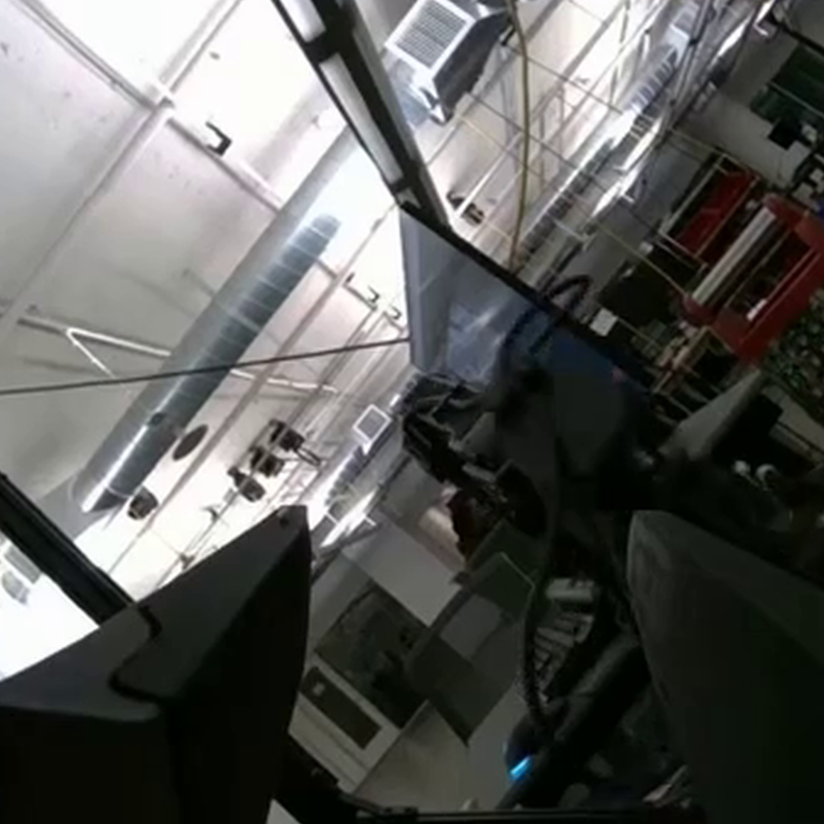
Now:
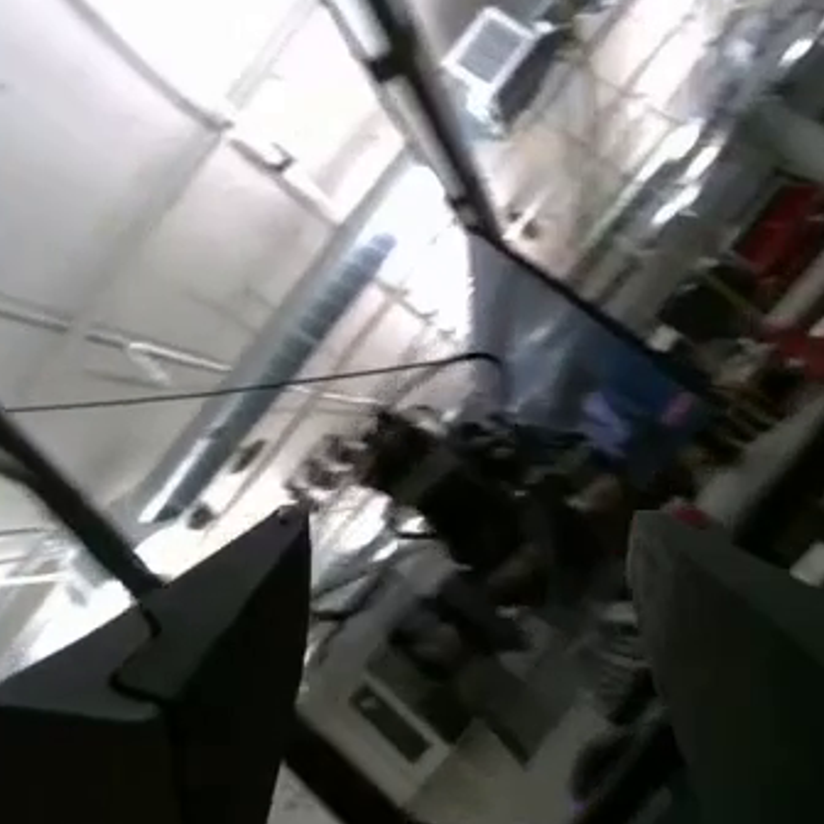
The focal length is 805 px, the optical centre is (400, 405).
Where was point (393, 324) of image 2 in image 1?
[337, 309]
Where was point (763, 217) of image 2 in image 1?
[699, 203]
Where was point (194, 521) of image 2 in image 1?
[135, 509]
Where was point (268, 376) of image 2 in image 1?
[210, 360]
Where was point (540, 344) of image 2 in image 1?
[484, 328]
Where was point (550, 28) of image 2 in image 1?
[490, 11]
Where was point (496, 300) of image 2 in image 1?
[436, 283]
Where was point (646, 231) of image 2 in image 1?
[587, 217]
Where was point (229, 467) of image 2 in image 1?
[170, 453]
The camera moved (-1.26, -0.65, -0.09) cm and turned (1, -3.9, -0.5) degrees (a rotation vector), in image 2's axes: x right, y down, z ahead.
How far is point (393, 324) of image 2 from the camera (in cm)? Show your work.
Match in image 1: (337, 309)
Lens distortion: small
Without the rotation = (337, 309) rotated by (-1, 3.9, 0.5) degrees = (393, 323)
Disparity in y = 323 − 324 = -1 px, too small to triangulate
Depth by eye ≈ 527.3 cm
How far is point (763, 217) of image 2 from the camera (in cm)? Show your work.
Match in image 1: (699, 203)
Lens distortion: small
Without the rotation = (699, 203) rotated by (-1, 3.9, 0.5) degrees = (763, 215)
Disparity in y = 215 − 217 = -2 px, too small to triangulate
Depth by eye ≈ 515.0 cm
